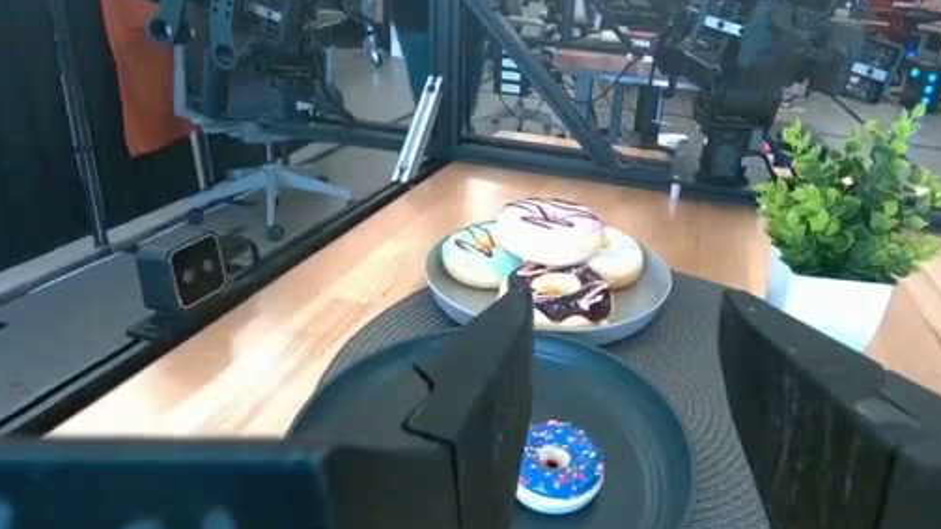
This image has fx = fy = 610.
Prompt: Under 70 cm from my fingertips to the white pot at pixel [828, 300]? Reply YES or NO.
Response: YES

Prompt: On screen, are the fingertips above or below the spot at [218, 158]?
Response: below

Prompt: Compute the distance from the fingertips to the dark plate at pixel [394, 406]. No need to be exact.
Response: about 5 cm

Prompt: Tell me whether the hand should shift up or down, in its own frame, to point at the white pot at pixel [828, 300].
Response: down

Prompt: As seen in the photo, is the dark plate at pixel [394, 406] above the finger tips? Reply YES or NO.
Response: NO

